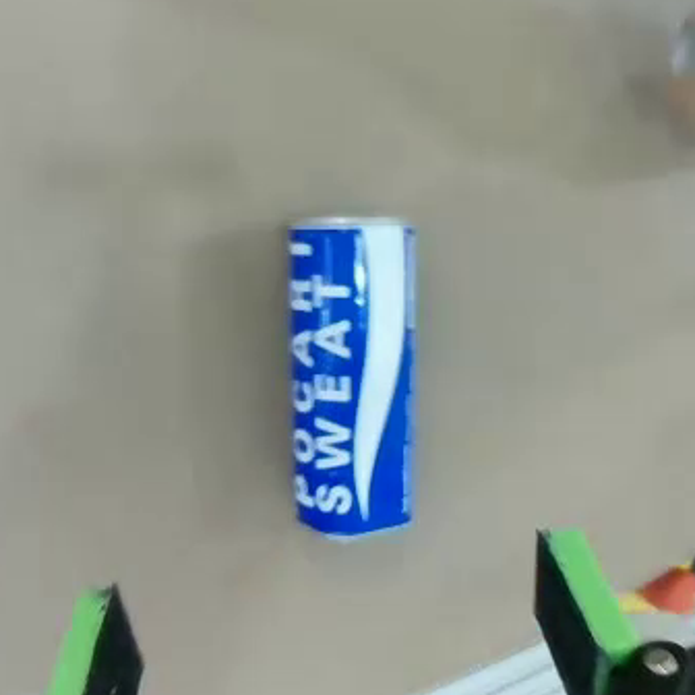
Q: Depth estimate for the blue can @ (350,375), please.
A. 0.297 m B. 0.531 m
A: A
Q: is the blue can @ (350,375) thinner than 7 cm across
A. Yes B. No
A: A
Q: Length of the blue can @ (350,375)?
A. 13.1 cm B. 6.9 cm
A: A
